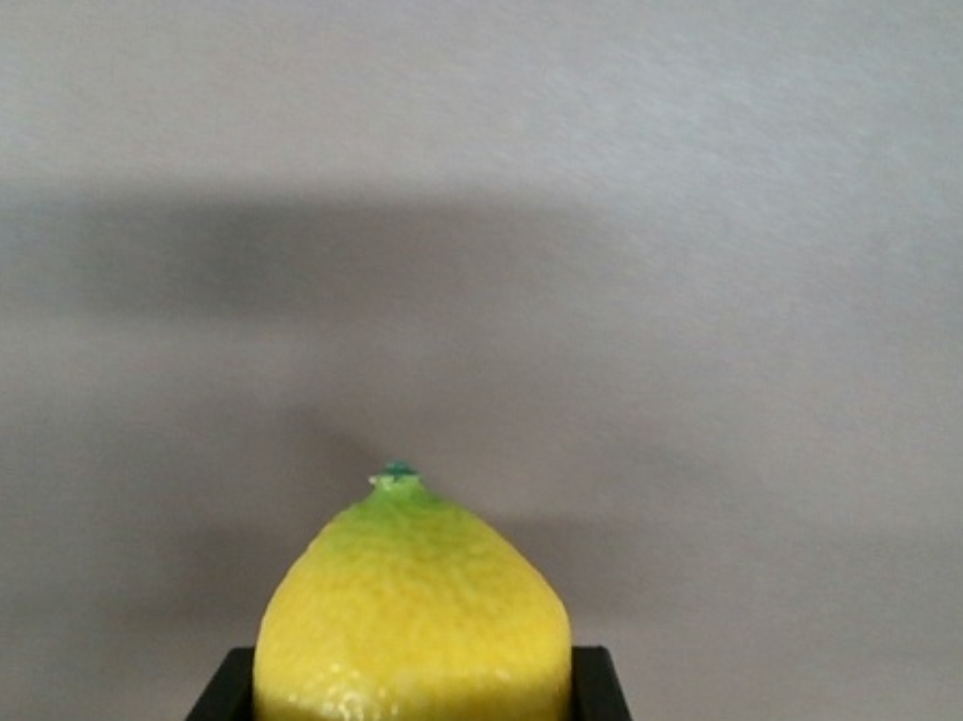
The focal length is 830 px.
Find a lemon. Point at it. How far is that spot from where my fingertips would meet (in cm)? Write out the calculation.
Where the fingertips would meet: at (419, 679), depth ≈ 16.4 cm
Lemon: at (414, 653), depth ≈ 12.6 cm
Ahead = object depth - fingertip depth = 12.6 - 16.4 = -3.8 cm
Right of the fingertips ≈ 0.2 cm
Down from the fingertips ≈ -1.8 cm
Straight-line distance = √(ahead² + right² + down²) = √((-3.8)² + 0.2² + (-1.8)²) = 4.2 cm
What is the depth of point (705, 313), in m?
0.211
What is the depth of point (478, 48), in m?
0.199
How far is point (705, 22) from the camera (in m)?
0.196
